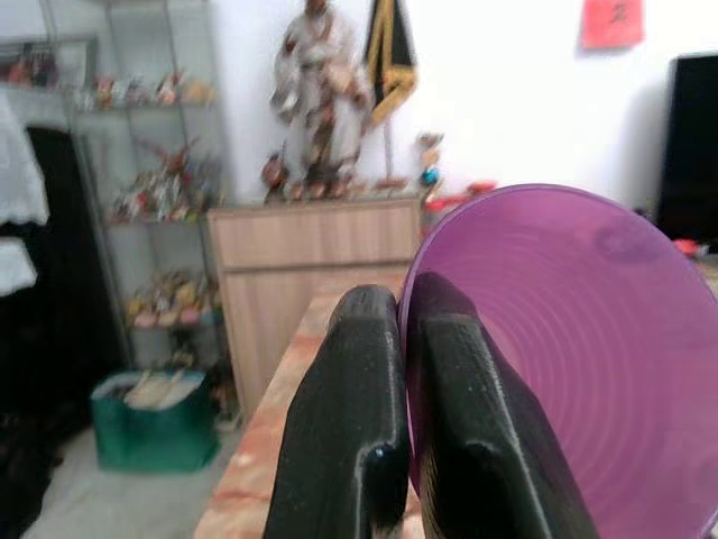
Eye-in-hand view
Subtracting the depth of the surface at <687, 510> from that of the surface at <574, 295> gives 36 mm.
From the viewpoint of this photo, the surface at <682, 328> is 112 mm away.
Measured from the camera, the surface at <634, 396> is 118 mm away.
Looking through the camera, the surface at <683, 330> is about 112 mm away.
distance from the surface at <601, 263> to the surface at <687, 510> is roughly 59 mm
From the surface at <682, 328> to the surface at <691, 439> it is 26 mm.
Relative to the camera, the surface at <601, 263> sits at a depth of 123 mm.
Looking through the camera, the surface at <691, 439> is about 104 mm away.
